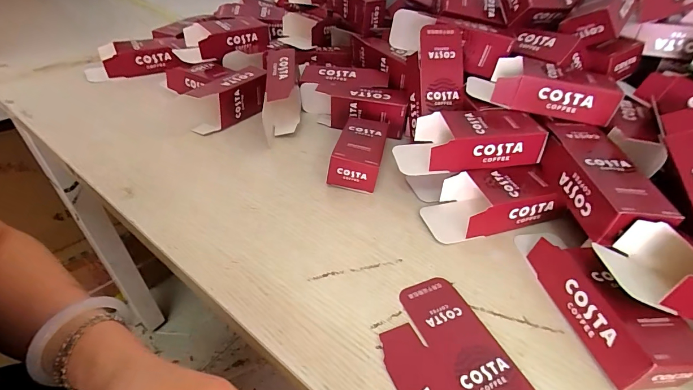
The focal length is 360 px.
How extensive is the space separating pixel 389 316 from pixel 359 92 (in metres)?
0.319

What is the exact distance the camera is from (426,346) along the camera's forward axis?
0.921ft

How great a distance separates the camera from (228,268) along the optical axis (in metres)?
0.329

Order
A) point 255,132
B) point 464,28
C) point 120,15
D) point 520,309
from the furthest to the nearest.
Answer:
point 120,15 → point 255,132 → point 464,28 → point 520,309

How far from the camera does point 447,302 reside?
313mm

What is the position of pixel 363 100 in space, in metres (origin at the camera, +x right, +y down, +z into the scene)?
(0.023, -0.132, 0.498)

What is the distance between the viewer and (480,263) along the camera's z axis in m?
0.351

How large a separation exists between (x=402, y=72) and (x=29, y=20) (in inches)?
43.57

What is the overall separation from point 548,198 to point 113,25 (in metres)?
1.191

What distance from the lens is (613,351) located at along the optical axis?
26.5 cm

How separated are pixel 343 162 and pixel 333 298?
157 mm

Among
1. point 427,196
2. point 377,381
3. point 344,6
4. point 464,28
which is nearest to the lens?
point 377,381

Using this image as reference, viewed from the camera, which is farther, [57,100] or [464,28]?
[57,100]

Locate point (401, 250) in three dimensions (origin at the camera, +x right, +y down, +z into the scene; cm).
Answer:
(5.5, 5.6, 36.1)

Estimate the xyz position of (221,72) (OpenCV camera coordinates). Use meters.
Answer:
(-0.202, -0.197, 0.574)

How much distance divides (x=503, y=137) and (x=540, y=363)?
221mm

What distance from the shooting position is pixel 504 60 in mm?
453

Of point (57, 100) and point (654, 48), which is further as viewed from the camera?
point (57, 100)

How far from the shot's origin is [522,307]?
315 mm

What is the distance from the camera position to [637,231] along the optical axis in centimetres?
29.7

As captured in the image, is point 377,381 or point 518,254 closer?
point 377,381

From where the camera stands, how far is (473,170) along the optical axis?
1.330 feet

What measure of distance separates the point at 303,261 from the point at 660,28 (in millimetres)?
561
